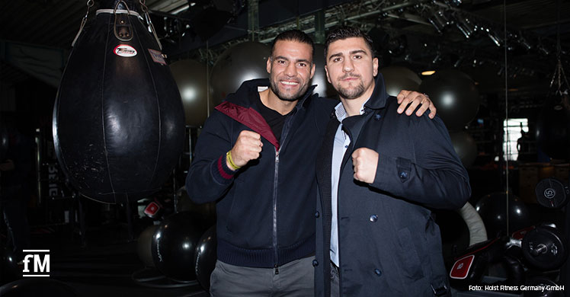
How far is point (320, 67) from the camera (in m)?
2.85
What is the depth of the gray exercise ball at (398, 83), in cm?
388.7
